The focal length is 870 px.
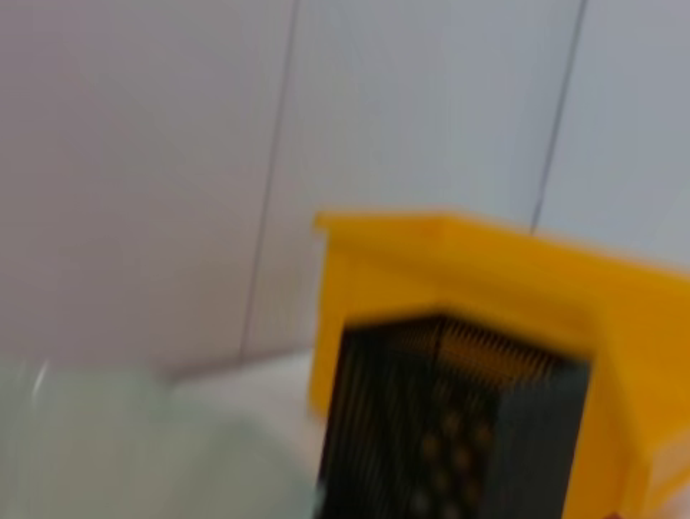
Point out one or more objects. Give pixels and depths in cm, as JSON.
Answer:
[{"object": "pale panelled wall", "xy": [88, 103], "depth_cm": 46.7}]

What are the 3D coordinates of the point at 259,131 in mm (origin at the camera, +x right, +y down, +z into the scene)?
(-56, -84, 570)

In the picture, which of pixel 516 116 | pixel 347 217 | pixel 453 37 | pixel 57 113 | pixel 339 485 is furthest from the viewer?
pixel 516 116

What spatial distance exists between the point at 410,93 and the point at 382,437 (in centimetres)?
41.6

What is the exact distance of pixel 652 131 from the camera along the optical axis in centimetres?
83.0

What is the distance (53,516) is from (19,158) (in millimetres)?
186

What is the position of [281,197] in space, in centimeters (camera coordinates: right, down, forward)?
(-4.4, -4.3, 60.1)

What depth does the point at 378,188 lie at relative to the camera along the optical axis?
68.5cm

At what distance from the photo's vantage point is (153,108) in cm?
50.1

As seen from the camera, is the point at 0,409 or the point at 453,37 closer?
the point at 0,409

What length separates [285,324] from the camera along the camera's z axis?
63.8 cm

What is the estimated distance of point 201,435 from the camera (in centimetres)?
36.5

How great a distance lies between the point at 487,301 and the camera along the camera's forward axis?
0.441 m

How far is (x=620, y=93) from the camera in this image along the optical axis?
2.769 feet

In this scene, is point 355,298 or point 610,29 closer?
point 355,298

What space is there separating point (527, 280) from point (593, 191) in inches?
18.73

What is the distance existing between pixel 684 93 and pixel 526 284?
1.566ft

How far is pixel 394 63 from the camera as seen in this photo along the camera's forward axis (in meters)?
0.660
